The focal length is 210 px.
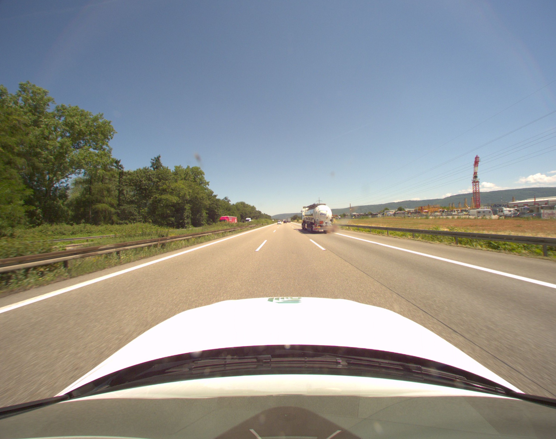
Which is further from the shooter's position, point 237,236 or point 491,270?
point 237,236

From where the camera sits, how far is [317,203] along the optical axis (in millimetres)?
23659

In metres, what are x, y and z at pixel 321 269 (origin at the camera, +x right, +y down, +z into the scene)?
(1.23, 1.55, 6.45)

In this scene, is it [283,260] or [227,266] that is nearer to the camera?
[227,266]

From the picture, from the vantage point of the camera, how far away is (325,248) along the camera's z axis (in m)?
11.1

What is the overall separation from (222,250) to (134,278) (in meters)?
5.55

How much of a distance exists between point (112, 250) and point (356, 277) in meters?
8.74

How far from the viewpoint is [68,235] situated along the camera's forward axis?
101 ft

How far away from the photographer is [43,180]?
37.9 metres

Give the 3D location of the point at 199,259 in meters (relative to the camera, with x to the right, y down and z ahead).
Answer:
(-3.35, 1.66, 8.43)

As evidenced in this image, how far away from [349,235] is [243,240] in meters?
10.0

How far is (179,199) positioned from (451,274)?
6089cm

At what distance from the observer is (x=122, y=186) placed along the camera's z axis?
49852 mm

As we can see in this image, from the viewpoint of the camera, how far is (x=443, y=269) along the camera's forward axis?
615 centimetres

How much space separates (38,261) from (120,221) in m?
52.7

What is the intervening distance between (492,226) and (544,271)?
77.8 ft

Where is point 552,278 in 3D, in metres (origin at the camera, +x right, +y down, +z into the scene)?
(6.61, 1.45, 5.08)

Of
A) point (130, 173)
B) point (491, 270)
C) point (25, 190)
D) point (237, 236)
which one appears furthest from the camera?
point (130, 173)

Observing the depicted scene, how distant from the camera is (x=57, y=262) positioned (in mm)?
5942

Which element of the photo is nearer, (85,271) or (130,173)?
(85,271)

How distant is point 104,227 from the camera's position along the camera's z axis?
38063mm

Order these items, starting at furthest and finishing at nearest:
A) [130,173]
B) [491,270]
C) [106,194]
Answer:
[130,173], [106,194], [491,270]

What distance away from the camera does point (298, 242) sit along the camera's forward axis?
555 inches
